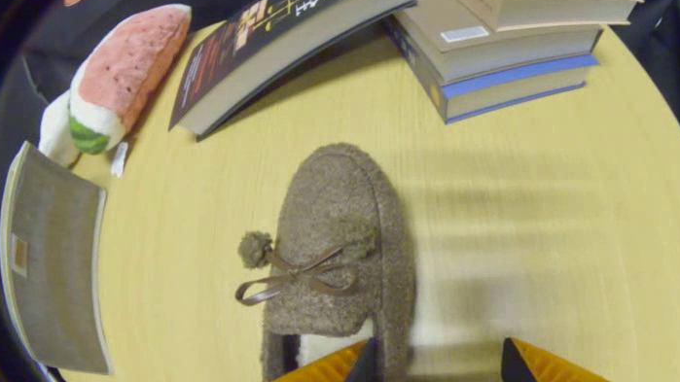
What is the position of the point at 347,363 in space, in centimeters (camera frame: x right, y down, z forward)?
(-0.3, 8.3, 11.7)

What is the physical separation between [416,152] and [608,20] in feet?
0.73

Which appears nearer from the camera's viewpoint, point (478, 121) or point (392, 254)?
point (392, 254)

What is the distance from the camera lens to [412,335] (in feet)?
0.60

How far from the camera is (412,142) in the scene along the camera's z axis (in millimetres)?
249

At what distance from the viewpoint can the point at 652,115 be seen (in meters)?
0.19

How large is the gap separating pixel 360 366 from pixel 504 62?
24.8 cm

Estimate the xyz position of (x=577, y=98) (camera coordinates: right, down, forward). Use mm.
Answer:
(214, -109, 223)

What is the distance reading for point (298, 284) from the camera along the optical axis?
6.06 inches

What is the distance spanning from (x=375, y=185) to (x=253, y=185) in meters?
0.14

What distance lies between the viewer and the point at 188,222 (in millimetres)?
283

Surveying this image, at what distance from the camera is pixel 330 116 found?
28.8cm

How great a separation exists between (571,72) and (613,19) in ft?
0.25

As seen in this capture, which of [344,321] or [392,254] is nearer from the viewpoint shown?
[344,321]

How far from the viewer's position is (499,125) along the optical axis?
23.3cm

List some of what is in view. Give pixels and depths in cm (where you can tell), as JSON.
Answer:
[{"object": "plush watermelon slice", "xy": [124, 77]}, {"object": "shoe", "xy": [337, 242], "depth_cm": 15.9}, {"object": "grey booklet", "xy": [50, 261]}, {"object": "small fuzzy pompom", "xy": [256, 248], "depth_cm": 17.6}, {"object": "table", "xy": [580, 242], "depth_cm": 17.4}, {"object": "dark-covered book", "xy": [288, 38], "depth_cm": 23.7}]

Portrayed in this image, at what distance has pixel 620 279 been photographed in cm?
15.1
